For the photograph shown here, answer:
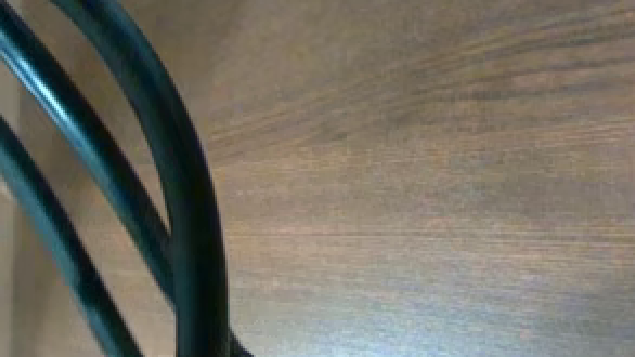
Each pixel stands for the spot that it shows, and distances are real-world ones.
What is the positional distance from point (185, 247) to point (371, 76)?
364mm

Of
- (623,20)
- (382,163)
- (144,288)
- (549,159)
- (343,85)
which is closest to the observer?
(623,20)

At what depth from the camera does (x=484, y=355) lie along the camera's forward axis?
14.92 inches

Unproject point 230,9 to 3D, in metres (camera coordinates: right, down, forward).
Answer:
(-0.072, -0.138, 0.572)

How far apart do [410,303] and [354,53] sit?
162mm

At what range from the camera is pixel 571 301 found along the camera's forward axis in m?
0.347

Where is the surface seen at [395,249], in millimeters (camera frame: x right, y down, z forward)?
(44, 42, 428)

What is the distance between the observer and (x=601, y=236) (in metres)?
0.338

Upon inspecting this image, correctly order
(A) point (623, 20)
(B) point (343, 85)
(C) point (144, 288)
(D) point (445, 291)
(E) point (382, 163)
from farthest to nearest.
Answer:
(C) point (144, 288) → (B) point (343, 85) → (E) point (382, 163) → (D) point (445, 291) → (A) point (623, 20)

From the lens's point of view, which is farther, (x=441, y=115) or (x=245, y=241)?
(x=245, y=241)

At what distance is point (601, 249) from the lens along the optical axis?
338 mm

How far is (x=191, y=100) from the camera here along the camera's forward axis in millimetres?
612

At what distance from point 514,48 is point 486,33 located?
20 mm

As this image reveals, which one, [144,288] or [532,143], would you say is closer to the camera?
[532,143]

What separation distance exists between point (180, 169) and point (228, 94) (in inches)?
18.82

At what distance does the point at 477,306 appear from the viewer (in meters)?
0.384

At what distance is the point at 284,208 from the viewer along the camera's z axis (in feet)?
1.663

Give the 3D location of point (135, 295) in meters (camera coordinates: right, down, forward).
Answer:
(-0.178, 0.114, 0.668)

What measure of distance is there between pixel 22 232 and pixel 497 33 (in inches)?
29.55

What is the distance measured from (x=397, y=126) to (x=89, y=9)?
13.49 inches

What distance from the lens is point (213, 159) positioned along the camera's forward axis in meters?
0.579

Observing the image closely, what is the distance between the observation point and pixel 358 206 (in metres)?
0.451

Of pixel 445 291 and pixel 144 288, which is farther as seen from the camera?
pixel 144 288
